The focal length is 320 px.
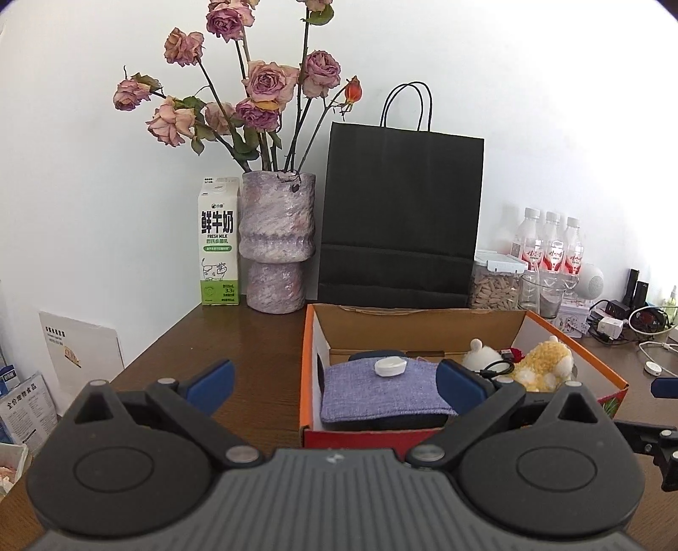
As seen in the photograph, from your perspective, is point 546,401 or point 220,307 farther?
point 220,307

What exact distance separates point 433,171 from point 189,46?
0.436 metres

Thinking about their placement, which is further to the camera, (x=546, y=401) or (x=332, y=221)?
(x=332, y=221)

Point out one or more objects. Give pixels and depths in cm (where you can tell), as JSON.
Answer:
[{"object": "purple cloth pouch", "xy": [382, 393], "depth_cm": 24.7}, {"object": "yellow plush toy", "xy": [539, 365], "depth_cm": 26.6}, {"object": "milk carton", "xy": [217, 241], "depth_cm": 53.0}, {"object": "black cable", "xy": [495, 368]}, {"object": "black paper bag", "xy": [401, 216], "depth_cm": 49.0}, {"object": "white plush", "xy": [480, 353], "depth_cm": 32.8}]

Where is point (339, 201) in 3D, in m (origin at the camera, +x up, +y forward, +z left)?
(0.130, 0.488, -0.005)

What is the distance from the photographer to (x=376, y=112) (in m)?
0.541

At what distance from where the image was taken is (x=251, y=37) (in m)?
0.500

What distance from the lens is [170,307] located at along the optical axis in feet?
2.244

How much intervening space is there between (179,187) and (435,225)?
52.6 centimetres

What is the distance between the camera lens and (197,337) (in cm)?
43.9

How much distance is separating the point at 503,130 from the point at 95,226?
0.991 metres

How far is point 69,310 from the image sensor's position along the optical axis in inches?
28.27

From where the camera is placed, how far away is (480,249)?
1.980ft

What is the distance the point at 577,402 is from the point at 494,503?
54mm

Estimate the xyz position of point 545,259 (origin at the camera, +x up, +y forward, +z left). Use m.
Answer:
(0.051, 0.543, -0.427)

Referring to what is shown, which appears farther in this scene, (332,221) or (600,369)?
(332,221)

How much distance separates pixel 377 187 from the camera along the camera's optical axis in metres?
0.481

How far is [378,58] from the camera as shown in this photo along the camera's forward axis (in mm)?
507
